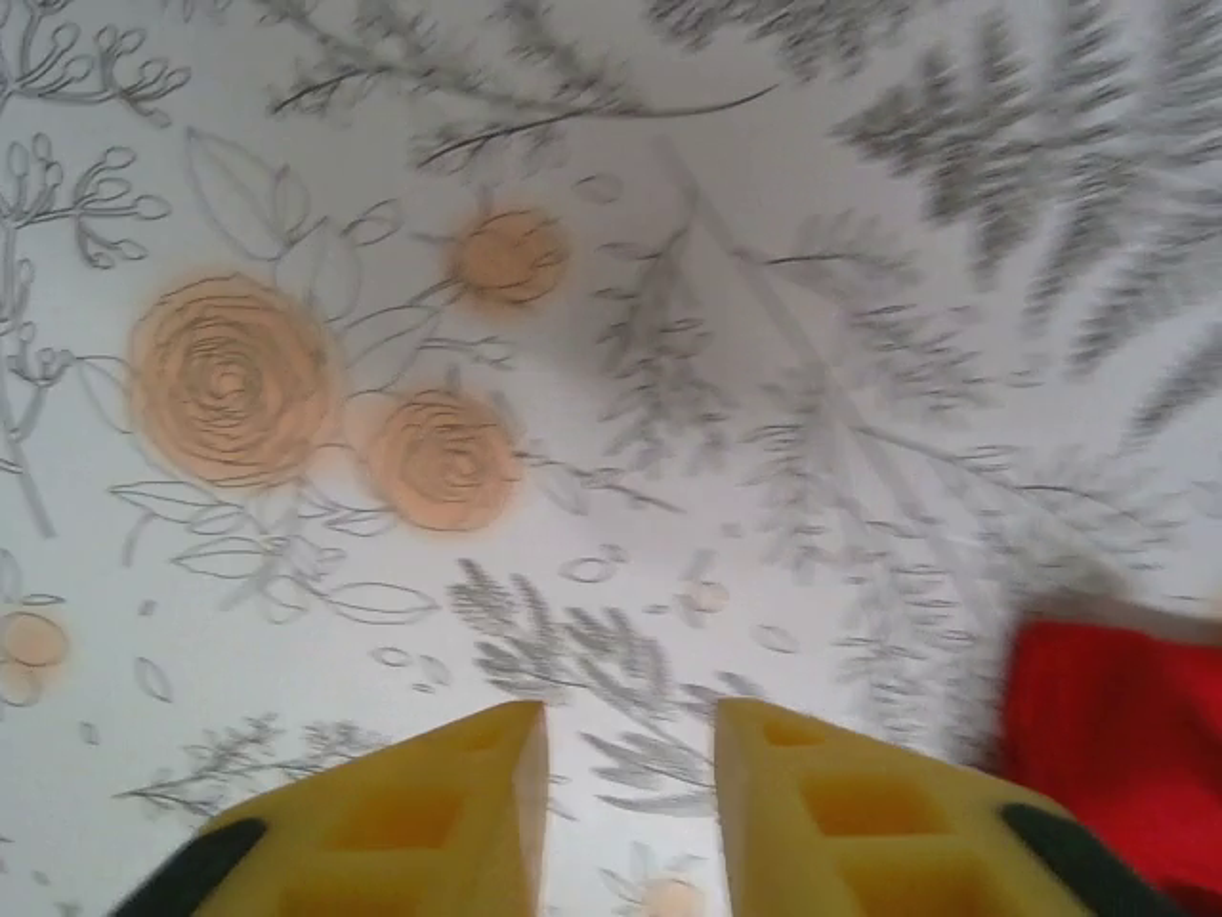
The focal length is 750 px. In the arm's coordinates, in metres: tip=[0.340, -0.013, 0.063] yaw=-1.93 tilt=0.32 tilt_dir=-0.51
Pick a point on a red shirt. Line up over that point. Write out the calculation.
Red shirt: at (1117, 746)
Spot straight below the gripper: (616, 601)
Offset right in the image ≈ 0.087 m
Offset up in the image ≈ -0.022 m
Image right, in the arm's axes = (cos(yaw), sin(yaw)) = (cos(-1.93), sin(-1.93)) = (-0.352, -0.936)
Image up, in the arm's axes = (-sin(yaw), cos(yaw)) = (0.936, -0.352)
Move = offset right × image right + offset up × image up = 0.087 × (-0.352, -0.936) + (-0.022) × (0.936, -0.352) = (-0.051, -0.074) m
New position = tip + move = (0.340, -0.013) + (-0.051, -0.074) = (0.289, -0.087) m
Distance to move = √((-0.051)² + (-0.074)²) = 0.090 m
Lined up already (within 0.02 m)? 0.090 ≥ 0.02, so no
